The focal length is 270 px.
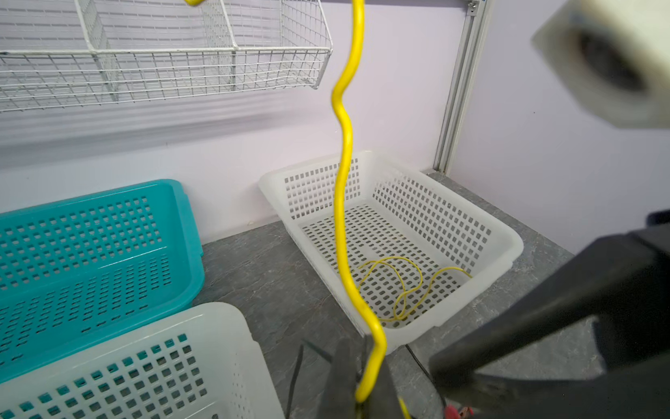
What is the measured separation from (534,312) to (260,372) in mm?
213

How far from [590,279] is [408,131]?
2.069 ft

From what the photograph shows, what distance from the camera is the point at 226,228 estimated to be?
0.552 m

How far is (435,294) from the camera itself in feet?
1.339

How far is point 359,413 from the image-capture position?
6.5 cm

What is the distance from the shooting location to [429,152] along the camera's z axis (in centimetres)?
74.2

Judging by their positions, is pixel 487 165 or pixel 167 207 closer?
pixel 167 207

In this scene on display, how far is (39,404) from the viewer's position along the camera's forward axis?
0.233 m

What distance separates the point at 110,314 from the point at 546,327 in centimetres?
48.5

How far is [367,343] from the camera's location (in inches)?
3.40

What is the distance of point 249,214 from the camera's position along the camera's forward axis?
1.849 feet

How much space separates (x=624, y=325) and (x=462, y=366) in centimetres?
4.8

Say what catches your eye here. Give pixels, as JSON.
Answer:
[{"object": "loose yellow wire", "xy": [401, 292]}, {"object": "yellow cable", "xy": [344, 160]}]

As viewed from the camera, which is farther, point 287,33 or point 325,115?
point 325,115

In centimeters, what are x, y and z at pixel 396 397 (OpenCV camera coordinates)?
(1.4, 4.0, 6.3)

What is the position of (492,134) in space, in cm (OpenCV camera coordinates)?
(37.5, -16.6, 61.9)

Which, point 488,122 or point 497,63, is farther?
point 488,122

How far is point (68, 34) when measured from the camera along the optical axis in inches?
13.21
